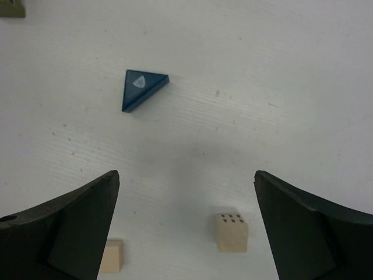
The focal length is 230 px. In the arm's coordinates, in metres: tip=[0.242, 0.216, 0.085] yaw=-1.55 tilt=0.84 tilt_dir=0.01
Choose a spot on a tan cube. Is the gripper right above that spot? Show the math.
Tan cube: at (113, 256)
Spot straight below the gripper: (189, 156)
Offset right in the picture ≈ -0.080 m
Offset up in the picture ≈ -0.104 m
Picture right, in the arm's axes = (cos(yaw), sin(yaw)) = (cos(-1.55), sin(-1.55)) = (0.021, -1.000)
Picture up, in the arm's axes = (-sin(yaw), cos(yaw)) = (1.000, 0.021)
Move = offset right × picture right + offset up × picture up = -0.080 × (0.021, -1.000) + (-0.104) × (1.000, 0.021) = (-0.106, 0.078) m
New position = tip + move = (0.242, 0.216) + (-0.106, 0.078) = (0.136, 0.294) m
Distance to move = √((-0.106)² + 0.078²) = 0.132 m
Lined up (within 0.02 m)? 0.132 ≥ 0.02, so no
